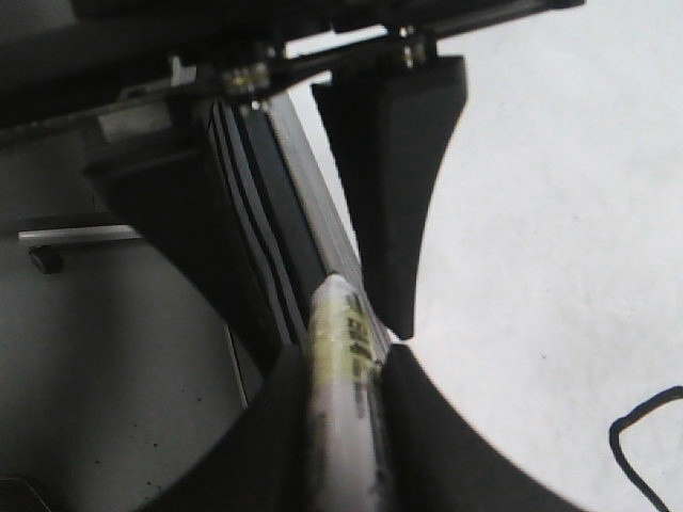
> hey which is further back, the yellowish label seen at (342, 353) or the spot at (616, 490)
The spot at (616, 490) is the farther one.
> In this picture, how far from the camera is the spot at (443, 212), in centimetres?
Looks like 29.9 cm.
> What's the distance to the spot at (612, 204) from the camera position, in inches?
Approximately 10.3 in.
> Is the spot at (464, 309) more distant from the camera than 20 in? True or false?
False
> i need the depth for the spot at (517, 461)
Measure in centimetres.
24.3 cm from the camera.
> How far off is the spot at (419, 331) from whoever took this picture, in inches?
The depth is 11.2 in.
